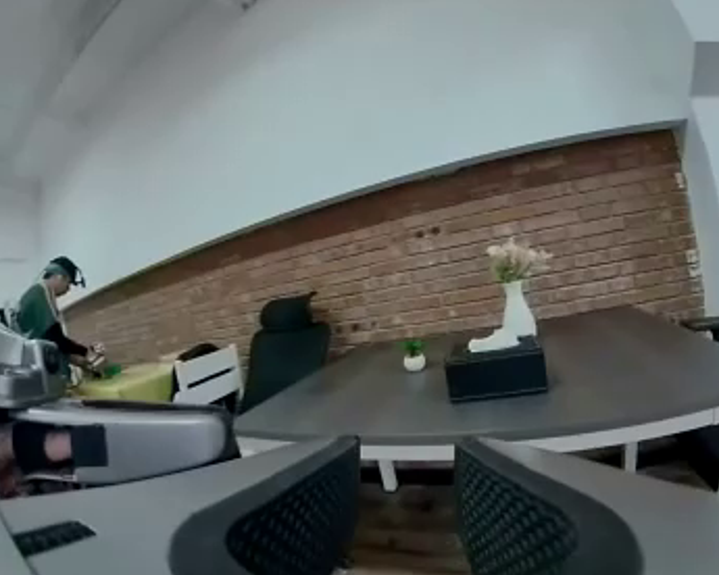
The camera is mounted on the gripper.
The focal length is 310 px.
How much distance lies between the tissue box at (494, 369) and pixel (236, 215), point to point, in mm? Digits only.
1407
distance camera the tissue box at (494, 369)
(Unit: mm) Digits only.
574
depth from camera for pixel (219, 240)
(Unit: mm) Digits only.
1688
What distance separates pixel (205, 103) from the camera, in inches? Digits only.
62.7
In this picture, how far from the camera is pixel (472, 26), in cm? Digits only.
99.4
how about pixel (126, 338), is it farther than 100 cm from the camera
yep
